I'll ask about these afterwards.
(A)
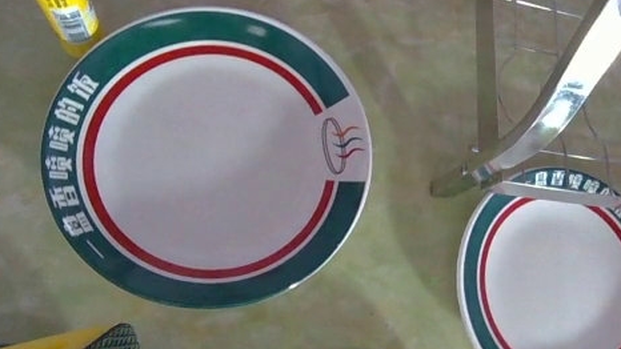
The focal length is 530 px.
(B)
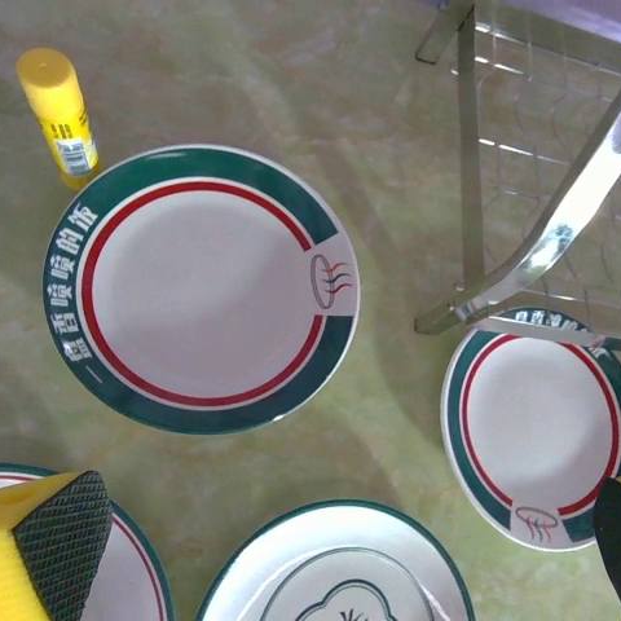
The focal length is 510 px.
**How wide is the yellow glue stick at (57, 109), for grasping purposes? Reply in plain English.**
It measures about 1.0 inches.

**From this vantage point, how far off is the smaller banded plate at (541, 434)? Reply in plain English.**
Roughly 15.5 inches.

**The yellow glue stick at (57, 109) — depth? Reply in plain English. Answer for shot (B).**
Depth: 10.5 inches.

